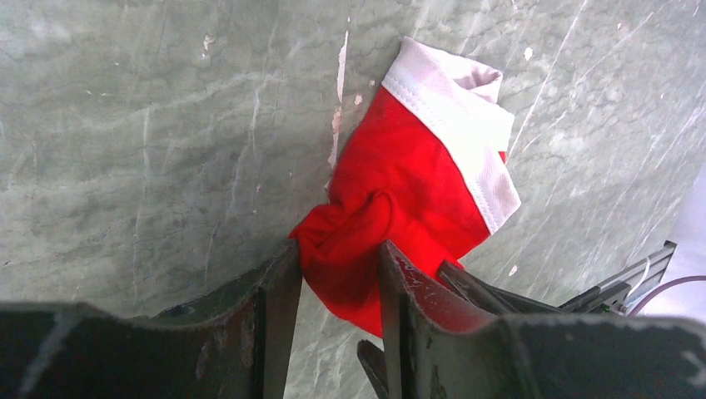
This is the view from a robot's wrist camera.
Measured from the camera, the closer of point (414,226) and point (280,252) is point (280,252).
Looking at point (400,118) and point (137,202), what sits nearer the lens is point (137,202).
Checking point (345,81) against point (95,268), the one with less depth is point (95,268).
